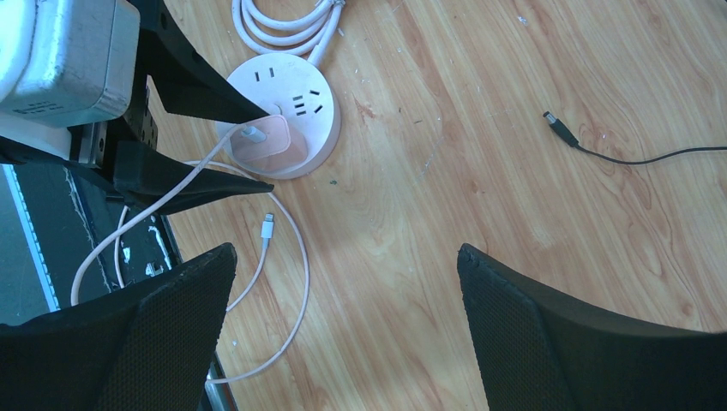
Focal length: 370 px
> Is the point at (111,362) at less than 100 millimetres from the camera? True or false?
True.
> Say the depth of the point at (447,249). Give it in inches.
About 11.9 inches.
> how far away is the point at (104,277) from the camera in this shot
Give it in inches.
About 13.2 inches.
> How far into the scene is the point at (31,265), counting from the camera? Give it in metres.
About 0.347 metres.
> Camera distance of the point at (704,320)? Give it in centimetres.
About 27.6 centimetres.
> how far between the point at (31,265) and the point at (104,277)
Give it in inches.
About 3.1 inches.
